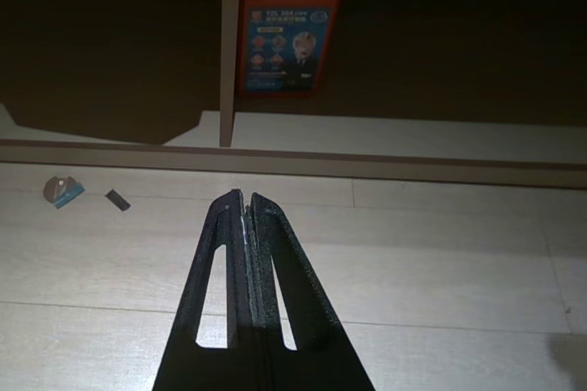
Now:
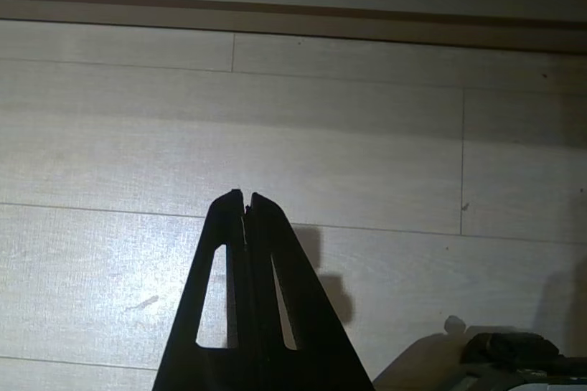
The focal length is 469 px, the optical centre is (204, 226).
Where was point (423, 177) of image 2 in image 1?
[525, 286]
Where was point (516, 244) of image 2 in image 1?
out of view
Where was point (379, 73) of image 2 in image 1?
[471, 206]
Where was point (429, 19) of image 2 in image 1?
[508, 166]
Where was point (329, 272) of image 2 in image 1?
[463, 369]
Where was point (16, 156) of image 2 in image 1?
[182, 273]
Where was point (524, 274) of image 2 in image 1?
out of view
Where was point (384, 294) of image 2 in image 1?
[517, 388]
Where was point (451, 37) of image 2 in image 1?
[523, 179]
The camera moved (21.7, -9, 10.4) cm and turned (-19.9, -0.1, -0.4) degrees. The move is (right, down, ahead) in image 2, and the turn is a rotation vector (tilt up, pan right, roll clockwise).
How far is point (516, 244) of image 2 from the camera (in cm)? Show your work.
Match in image 1: out of view, so can't triangulate
Depth by eye ≈ 59.9 cm
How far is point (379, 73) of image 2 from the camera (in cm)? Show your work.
Match in image 1: (471, 206)
Lens distortion: small
Corrected for the turn = (471, 206) rotated by (19.9, 0.1, 0.4) degrees = (494, 35)
Disparity in x = 494 − 379 = 115 px
Pixels from centre = 494 − 204 = 290 px
Depth = (focal length × move right − pixels from centre × move ahead) / disparity = (469 × 21.7 − 290 × 10.4) / 115 = (10177.3 − 3016) / 115 = 7161.3 / 115 = 62.3 cm
